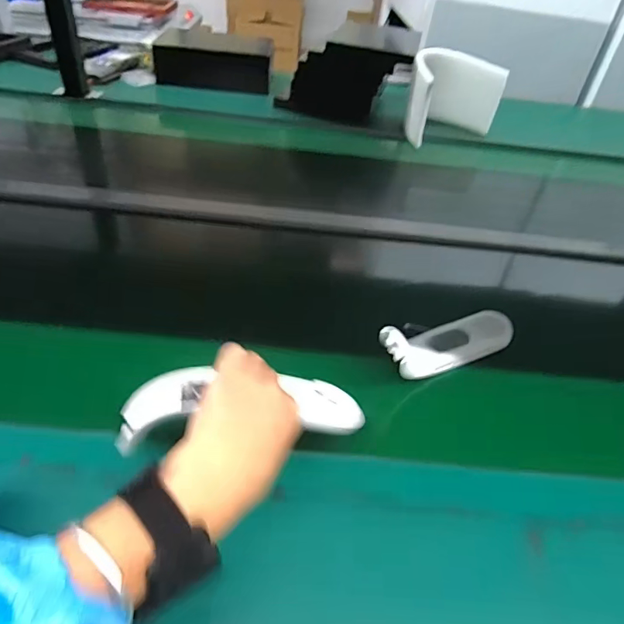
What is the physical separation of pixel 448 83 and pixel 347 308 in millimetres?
561

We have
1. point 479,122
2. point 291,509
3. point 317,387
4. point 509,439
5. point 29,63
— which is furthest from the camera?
point 29,63

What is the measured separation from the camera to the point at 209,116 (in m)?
1.145

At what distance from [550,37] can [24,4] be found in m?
1.587

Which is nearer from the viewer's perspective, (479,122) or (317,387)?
(317,387)

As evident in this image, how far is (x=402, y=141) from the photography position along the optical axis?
1.080 meters

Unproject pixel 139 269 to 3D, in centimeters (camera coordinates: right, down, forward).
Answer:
(-39.7, -9.7, 109.6)

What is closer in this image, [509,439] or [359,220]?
[509,439]

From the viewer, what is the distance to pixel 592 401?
81.2 centimetres

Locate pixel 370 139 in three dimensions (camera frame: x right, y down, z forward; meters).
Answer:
(0.136, -0.401, 1.107)

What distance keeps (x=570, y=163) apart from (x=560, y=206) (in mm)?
131

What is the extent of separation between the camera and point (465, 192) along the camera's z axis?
1132 millimetres

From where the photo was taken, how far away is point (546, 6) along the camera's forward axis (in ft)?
4.225

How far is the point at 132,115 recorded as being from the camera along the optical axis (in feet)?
3.698

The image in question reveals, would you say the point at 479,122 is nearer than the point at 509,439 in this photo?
No

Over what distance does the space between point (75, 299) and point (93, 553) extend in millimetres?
869

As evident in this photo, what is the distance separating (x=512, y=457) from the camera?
0.921 meters

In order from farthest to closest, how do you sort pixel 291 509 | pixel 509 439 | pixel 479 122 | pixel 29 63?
pixel 29 63 → pixel 479 122 → pixel 509 439 → pixel 291 509

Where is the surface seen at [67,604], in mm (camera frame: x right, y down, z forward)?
(-101, 121, 196)

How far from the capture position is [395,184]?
1096mm

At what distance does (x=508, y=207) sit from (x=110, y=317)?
1173 mm

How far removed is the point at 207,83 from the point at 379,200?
1.612 ft

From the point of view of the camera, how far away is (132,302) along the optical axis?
42.90 inches
